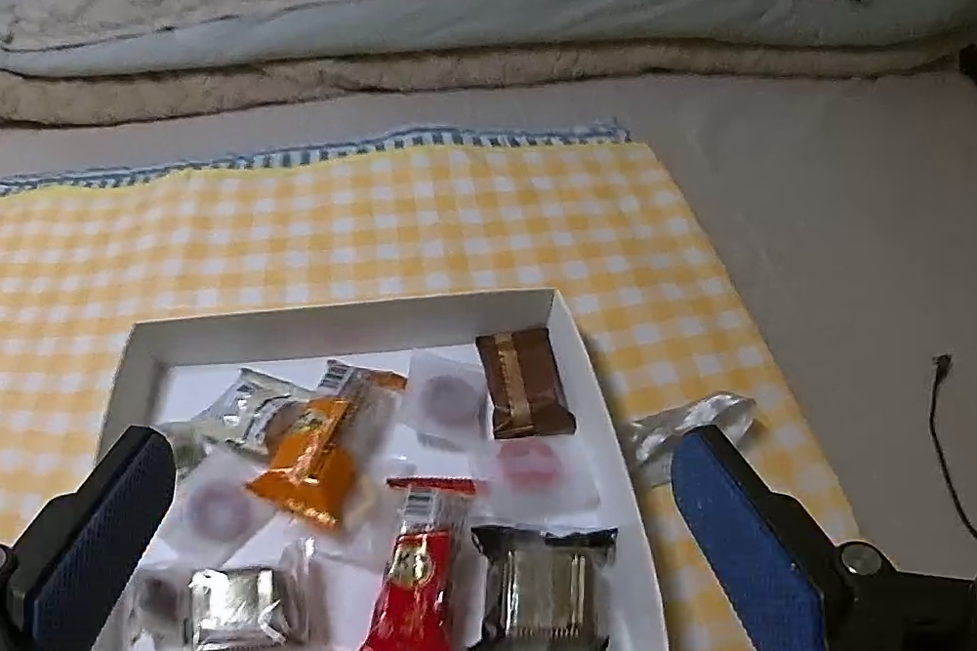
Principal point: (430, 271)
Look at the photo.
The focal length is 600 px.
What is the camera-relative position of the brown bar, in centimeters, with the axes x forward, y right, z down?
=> (40.5, 7.2, 8.5)
